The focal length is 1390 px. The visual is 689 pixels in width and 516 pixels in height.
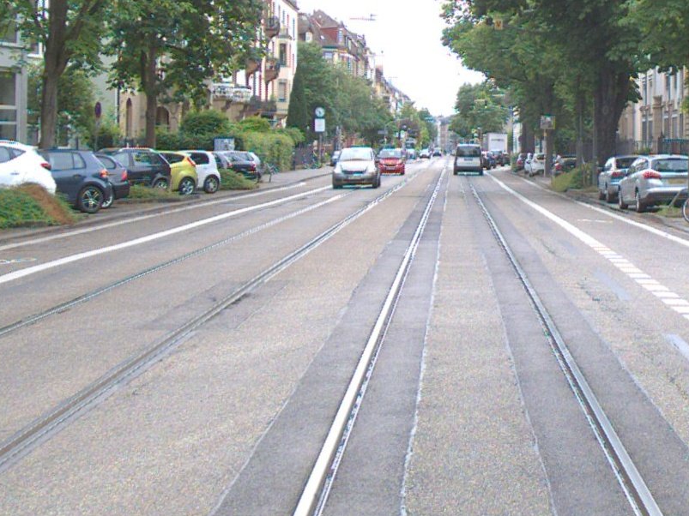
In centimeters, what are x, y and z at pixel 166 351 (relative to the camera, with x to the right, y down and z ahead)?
(-130, 65, 1065)

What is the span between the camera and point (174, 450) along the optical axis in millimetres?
7200

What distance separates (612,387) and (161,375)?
2.95 metres

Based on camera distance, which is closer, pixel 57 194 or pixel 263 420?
pixel 263 420

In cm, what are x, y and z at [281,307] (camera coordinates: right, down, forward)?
(-59, 45, 1348)

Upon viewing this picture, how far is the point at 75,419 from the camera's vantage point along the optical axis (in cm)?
803

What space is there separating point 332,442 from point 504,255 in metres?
12.9

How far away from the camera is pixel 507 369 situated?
31.6ft

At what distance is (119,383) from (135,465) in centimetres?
247

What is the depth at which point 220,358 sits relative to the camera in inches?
401

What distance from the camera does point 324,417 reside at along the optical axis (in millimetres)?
8041

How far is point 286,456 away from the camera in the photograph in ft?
23.3

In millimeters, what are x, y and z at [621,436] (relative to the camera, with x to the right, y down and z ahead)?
(1487, 922, 7414)

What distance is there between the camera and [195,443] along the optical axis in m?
7.27

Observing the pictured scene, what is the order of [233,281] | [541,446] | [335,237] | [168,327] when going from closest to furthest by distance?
[541,446] → [168,327] → [233,281] → [335,237]

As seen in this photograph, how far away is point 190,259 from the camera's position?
19.3m

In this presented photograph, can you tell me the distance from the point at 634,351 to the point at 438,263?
810 centimetres

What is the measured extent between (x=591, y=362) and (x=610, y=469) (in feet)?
10.8

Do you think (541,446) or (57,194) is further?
(57,194)

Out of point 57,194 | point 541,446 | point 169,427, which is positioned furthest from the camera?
point 57,194

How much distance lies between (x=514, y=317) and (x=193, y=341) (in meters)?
3.02

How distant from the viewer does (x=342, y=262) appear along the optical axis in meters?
18.5

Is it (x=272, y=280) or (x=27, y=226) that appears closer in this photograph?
(x=272, y=280)
